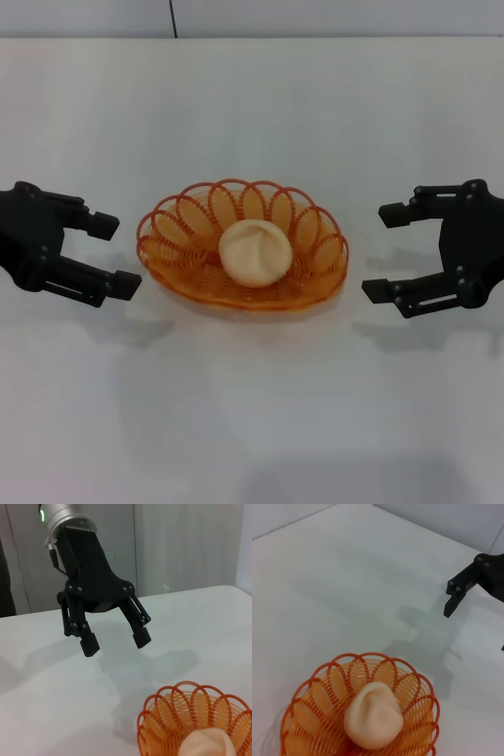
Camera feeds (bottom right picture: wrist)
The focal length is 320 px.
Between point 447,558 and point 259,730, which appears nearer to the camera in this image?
point 259,730

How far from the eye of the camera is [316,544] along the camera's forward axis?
23.92 inches

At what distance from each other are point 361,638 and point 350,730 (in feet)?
0.584

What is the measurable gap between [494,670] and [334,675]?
0.877 ft

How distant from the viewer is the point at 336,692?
1.058ft

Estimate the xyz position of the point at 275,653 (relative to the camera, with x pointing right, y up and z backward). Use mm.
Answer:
(-121, -28, -378)

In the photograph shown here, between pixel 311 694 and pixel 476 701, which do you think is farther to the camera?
pixel 476 701

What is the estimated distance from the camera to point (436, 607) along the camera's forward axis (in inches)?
22.19

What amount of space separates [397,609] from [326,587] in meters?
0.121

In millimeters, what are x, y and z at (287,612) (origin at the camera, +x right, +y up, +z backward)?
(-125, 24, -438)

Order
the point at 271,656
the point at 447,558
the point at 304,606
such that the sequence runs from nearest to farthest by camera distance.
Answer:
the point at 271,656
the point at 304,606
the point at 447,558

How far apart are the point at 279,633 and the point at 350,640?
0.093m

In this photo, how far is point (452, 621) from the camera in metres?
0.542

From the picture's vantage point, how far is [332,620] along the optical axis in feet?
1.485

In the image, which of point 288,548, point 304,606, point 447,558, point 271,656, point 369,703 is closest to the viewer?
point 369,703

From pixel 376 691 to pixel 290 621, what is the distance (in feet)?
0.603

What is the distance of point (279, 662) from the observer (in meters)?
0.370

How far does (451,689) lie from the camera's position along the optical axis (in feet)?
1.380

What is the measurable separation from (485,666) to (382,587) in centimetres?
21.5

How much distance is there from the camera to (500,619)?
0.597 metres

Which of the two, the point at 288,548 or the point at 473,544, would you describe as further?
the point at 473,544

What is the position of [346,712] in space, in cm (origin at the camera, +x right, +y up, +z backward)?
(-2.9, -7.6, -29.6)

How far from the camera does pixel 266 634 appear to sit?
0.397 m
